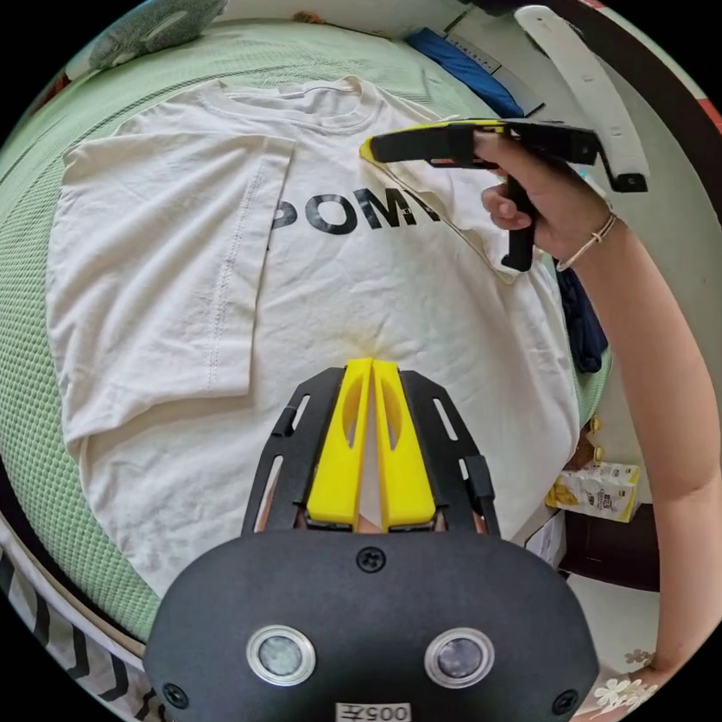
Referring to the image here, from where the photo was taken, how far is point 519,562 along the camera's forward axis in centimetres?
3.8

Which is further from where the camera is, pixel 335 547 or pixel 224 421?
pixel 224 421

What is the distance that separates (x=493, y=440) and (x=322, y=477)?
224mm

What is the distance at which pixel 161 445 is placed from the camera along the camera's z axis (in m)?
0.124

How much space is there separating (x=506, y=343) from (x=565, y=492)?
4.836ft

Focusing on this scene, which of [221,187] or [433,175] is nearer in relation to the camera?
[221,187]

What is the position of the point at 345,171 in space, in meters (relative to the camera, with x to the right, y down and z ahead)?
(-0.018, -0.192, 0.204)

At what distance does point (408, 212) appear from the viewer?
0.220 m

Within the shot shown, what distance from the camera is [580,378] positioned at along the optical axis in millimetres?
369

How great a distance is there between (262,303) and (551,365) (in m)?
0.356

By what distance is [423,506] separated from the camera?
61mm

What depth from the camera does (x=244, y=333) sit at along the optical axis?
155 mm

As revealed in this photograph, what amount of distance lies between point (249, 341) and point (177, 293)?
6.6cm

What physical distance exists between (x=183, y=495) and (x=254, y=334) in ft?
0.404

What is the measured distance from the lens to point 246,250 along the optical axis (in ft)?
0.530

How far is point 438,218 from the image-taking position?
23.1cm

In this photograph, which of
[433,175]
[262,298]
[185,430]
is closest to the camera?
[185,430]

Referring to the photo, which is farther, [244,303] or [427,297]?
[427,297]

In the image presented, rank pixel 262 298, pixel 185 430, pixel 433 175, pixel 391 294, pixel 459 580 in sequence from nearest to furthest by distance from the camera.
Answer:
1. pixel 459 580
2. pixel 185 430
3. pixel 262 298
4. pixel 391 294
5. pixel 433 175

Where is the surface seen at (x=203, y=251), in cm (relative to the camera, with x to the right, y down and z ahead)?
(-11.7, -8.1, 14.9)

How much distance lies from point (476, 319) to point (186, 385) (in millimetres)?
255

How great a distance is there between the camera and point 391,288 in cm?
20.2

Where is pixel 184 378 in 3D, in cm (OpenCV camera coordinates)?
(-10.9, 0.9, 12.7)
